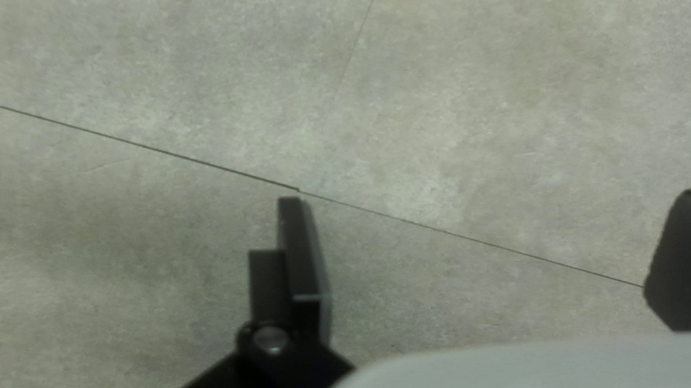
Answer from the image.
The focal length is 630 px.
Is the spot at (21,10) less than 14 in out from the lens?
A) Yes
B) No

A)

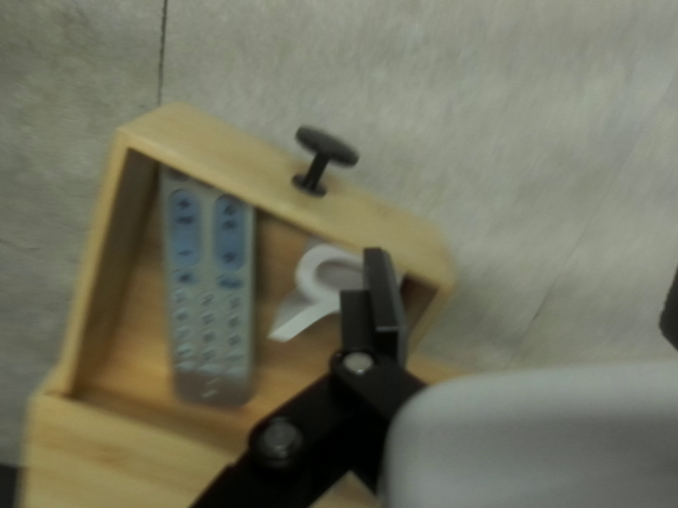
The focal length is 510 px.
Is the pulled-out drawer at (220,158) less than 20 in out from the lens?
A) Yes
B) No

A)

